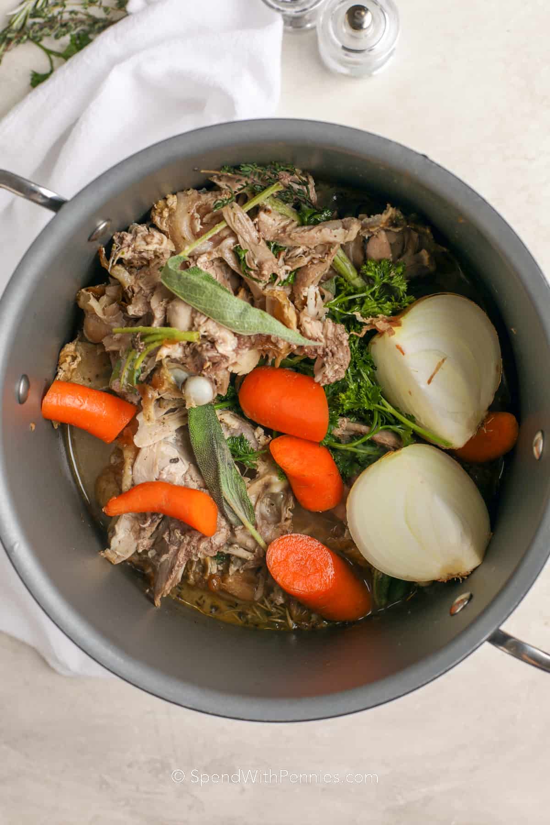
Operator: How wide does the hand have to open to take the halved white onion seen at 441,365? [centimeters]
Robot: Around 6.8 centimeters
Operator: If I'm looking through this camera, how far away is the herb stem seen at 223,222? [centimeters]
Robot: Around 52.0 centimeters
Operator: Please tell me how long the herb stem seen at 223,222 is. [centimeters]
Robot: Around 6.5 centimeters
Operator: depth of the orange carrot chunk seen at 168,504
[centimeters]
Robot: Around 54.7 centimeters
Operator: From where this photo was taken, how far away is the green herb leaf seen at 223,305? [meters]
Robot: Around 0.497 meters
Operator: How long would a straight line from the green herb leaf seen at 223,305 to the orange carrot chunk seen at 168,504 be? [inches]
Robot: Around 4.7 inches
